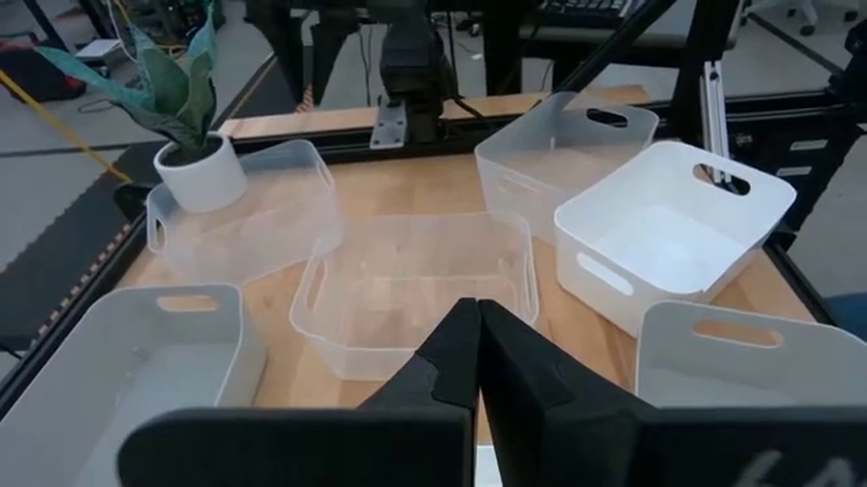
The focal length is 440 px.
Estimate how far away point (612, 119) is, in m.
0.558
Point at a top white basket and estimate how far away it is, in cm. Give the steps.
Location: (233, 244)
Opposite edges: (153, 250), (334, 188)
Size in the image = √((334 − 153)² + (250 − 188)²) = 191 px
Physical size ≈ 24.1 cm
Distance = focal length × physical size ÷ size in the image = 440 × 24.1 ÷ 191 = 55.5 cm
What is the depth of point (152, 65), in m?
0.464
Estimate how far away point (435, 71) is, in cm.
55.7
